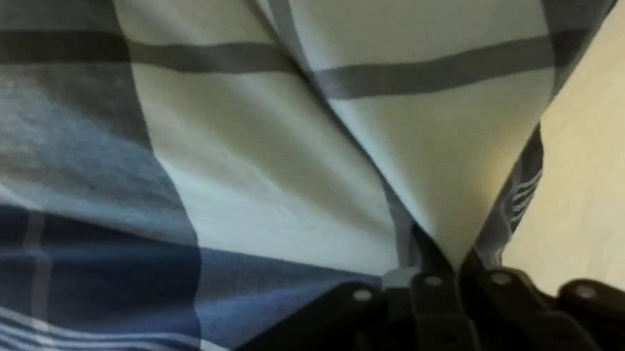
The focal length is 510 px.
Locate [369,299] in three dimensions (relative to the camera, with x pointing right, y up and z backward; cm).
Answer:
(1.3, -2.9, -11.7)

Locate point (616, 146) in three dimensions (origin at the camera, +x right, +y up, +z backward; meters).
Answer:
(0.226, 0.021, -0.368)

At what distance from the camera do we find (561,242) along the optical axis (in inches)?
16.28

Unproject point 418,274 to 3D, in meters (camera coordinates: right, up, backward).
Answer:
(0.027, -0.026, -0.130)

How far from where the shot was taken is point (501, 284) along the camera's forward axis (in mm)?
122

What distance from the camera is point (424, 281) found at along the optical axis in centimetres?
12.5

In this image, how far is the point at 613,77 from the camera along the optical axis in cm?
34.3

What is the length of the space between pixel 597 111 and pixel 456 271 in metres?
0.282

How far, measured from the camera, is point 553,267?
0.429 metres

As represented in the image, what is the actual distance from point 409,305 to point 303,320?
0.026 m

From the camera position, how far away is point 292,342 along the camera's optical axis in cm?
10.2

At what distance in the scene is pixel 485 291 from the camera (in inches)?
4.75

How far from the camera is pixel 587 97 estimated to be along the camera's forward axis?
0.349 m

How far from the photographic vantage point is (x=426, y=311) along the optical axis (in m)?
0.107

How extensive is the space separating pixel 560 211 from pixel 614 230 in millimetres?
59
